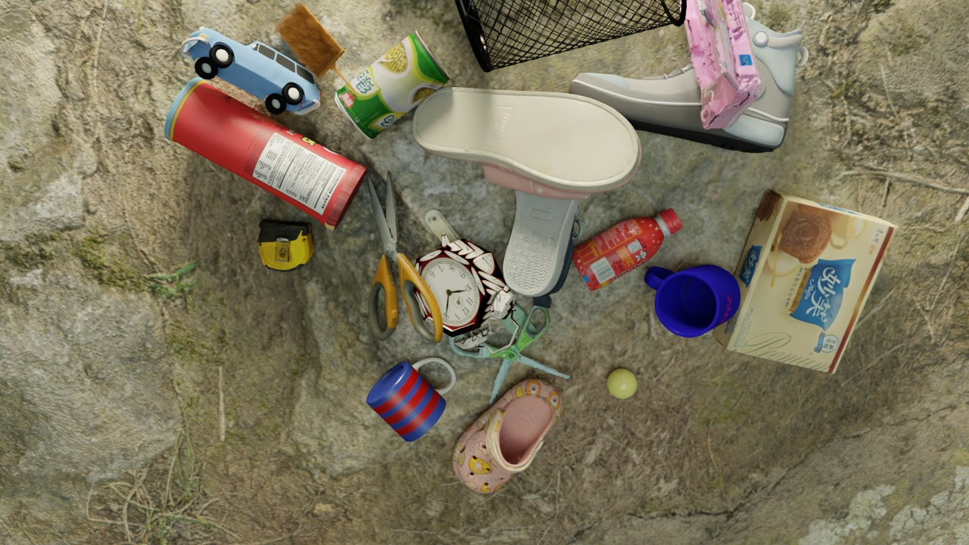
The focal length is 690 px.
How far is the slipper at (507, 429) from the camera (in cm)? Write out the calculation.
Opposite edges: (460, 481), (558, 392)
True size across the view: about 17.7 cm
Size in the image = sqrt((558 - 460)^2 + (481 - 392)^2) = 132 px
Depth = focal length * true size / size in the image = 690 * 17.7 / 132 = 92.5 cm
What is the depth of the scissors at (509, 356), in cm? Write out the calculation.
Opposite edges: (450, 346), (550, 314)
True size across the view: about 13.9 cm
Size in the image = sqrt((550 - 450)^2 + (346 - 314)^2) = 105 px
Depth = focal length * true size / size in the image = 690 * 13.9 / 105 = 91.3 cm
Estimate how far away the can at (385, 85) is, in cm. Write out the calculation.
Opposite edges: (349, 118), (433, 54)
True size across the view: about 12.1 cm
Size in the image = sqrt((433 - 349)^2 + (118 - 54)^2) = 106 px
Depth = focal length * true size / size in the image = 690 * 12.1 / 106 = 78.8 cm
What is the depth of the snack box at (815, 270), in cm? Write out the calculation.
Opposite edges: (831, 206), (775, 361)
True size across the view: about 21.0 cm
Size in the image = sqrt((831 - 775)^2 + (361 - 206)^2) = 165 px
Depth = focal length * true size / size in the image = 690 * 21.0 / 165 = 87.8 cm
